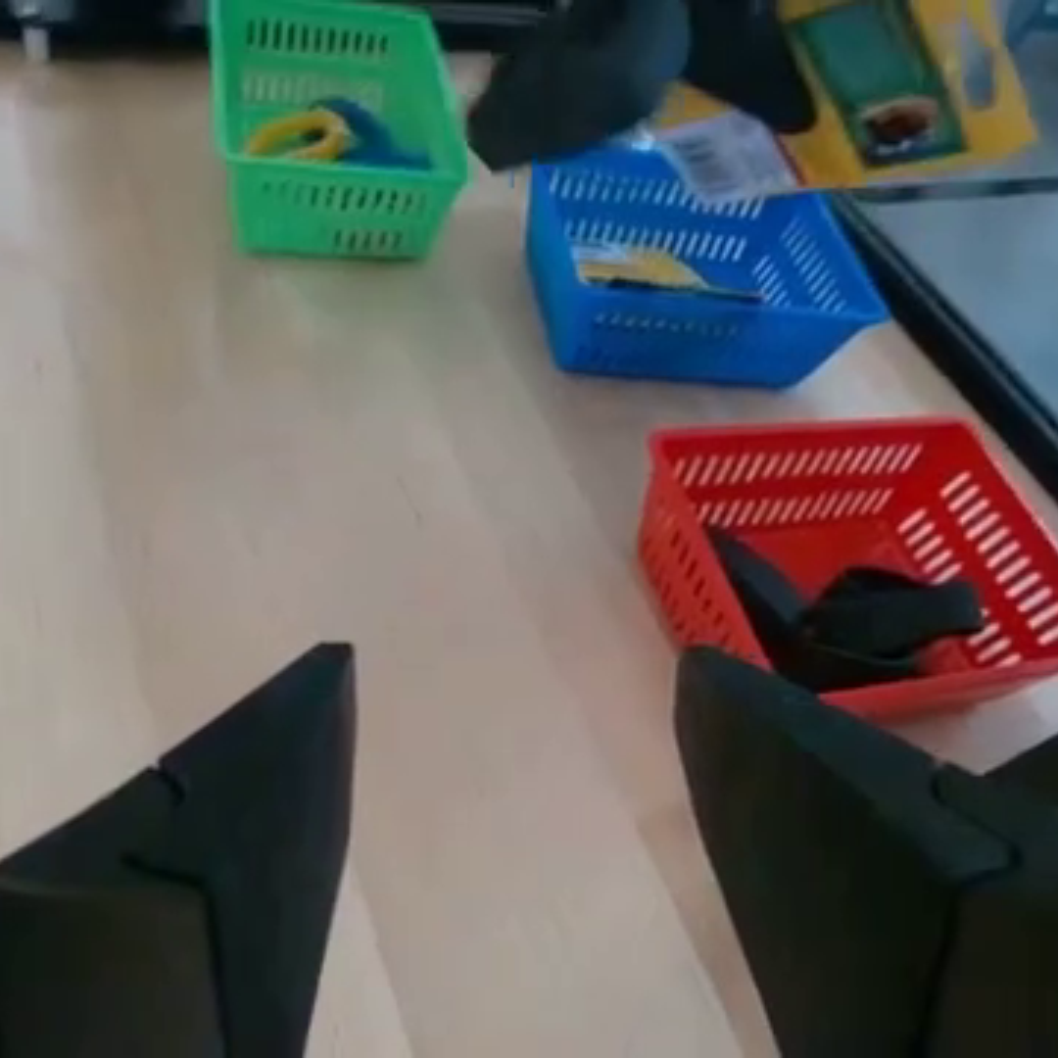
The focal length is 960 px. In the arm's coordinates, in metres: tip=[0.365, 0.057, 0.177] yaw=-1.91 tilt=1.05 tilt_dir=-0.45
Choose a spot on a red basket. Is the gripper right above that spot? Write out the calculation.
Red basket: at (839, 495)
Going straight down, the gripper lands at: (348, 1035)
Error right in the image ≈ 0.192 m
Error up in the image ≈ 0.208 m
Image right, in the arm's axes = (cos(yaw), sin(yaw)) = (cos(-1.91), sin(-1.91)) = (-0.333, -0.943)
Image up, in the arm's axes = (-sin(yaw), cos(yaw)) = (0.943, -0.333)
Move = error right × image right + error up × image up = 0.192 × (-0.333, -0.943) + 0.208 × (0.943, -0.333) = (0.132, -0.250) m
New position = tip + move = (0.365, 0.057) + (0.132, -0.250) = (0.497, -0.193) m
Length of the move = √(0.132² + (-0.250)²) = 0.283 m
Lined up (within 0.02 m)? 0.283 ≥ 0.02, so no
